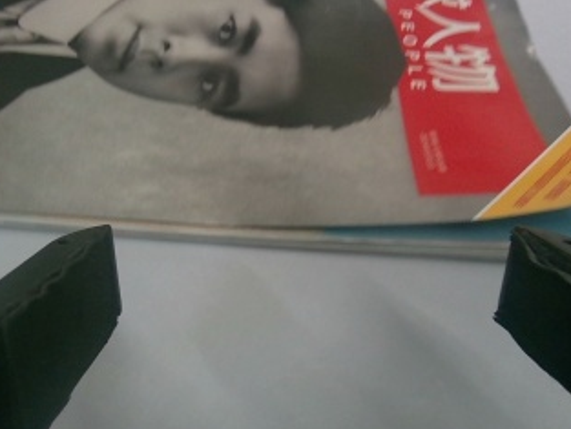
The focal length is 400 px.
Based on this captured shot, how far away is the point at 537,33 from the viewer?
0.19m

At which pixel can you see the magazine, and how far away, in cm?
[252,114], 16.1 cm

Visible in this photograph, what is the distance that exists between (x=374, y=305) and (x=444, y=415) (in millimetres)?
35

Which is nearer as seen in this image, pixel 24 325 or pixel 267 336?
pixel 24 325

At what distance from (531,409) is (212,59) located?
173 millimetres

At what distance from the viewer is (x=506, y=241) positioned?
13.5 cm

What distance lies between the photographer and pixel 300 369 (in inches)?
4.58

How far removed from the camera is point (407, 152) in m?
0.15

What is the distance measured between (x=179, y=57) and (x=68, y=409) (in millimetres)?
143

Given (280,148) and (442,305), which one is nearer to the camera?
(442,305)

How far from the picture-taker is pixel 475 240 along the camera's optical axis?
136mm

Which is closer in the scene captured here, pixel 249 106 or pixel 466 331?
pixel 466 331

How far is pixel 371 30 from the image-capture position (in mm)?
189

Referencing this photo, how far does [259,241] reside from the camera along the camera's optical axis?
0.14 metres

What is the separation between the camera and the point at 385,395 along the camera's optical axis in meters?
0.11

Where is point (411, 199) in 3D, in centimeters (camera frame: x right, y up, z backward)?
(4.5, 0.5, -14.4)

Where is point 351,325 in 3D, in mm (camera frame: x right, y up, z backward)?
(20, -34, -123)

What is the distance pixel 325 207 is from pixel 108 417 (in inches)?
3.65
